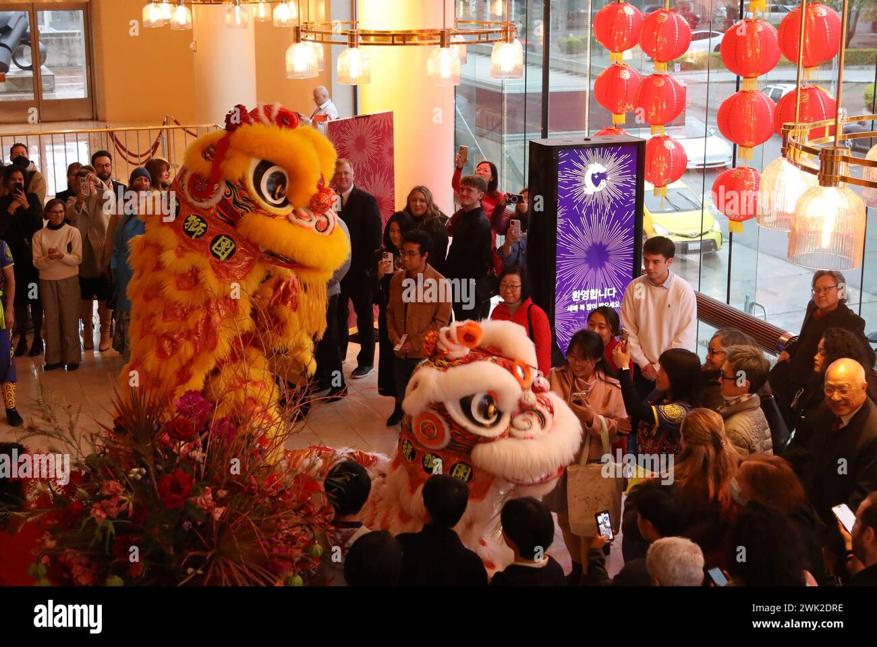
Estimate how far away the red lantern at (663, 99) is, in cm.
657.4
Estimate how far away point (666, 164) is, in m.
6.695
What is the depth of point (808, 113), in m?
5.531
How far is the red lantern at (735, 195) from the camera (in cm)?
608.6
